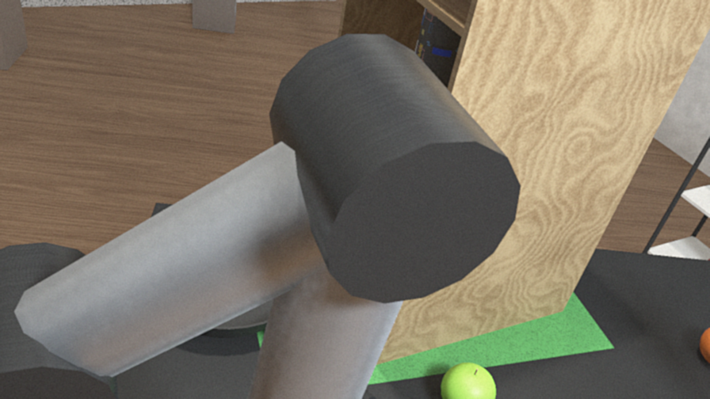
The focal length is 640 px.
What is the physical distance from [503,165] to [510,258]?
1.749 ft

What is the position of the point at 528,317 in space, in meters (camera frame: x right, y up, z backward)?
(0.245, -0.166, -0.904)

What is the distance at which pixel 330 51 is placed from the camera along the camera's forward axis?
1.056ft

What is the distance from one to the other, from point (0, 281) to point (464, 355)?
0.599 metres

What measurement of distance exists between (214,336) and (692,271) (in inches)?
31.04

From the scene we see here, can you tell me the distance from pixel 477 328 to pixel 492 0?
47.6cm

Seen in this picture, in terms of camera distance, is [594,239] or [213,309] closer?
[213,309]

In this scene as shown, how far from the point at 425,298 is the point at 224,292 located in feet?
1.530

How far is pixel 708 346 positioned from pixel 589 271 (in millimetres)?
199

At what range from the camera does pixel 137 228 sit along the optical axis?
0.354 m

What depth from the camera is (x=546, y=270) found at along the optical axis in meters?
0.844

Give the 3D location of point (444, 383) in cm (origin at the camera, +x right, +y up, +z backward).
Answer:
(10.6, -21.7, -75.4)

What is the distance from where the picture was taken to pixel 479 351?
85.3 centimetres

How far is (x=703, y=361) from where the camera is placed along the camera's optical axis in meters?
0.905

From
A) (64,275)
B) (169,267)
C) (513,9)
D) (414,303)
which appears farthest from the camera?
(414,303)

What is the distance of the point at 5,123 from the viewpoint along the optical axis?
8.458 feet

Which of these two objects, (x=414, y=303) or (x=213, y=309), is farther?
(x=414, y=303)

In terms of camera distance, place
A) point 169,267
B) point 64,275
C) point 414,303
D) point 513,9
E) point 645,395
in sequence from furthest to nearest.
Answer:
point 645,395 > point 414,303 > point 513,9 > point 64,275 > point 169,267

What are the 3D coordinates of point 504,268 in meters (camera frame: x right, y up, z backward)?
(0.186, -0.086, -0.797)

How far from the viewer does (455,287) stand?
0.775 metres

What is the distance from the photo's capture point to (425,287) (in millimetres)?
314

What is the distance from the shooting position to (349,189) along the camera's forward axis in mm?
260
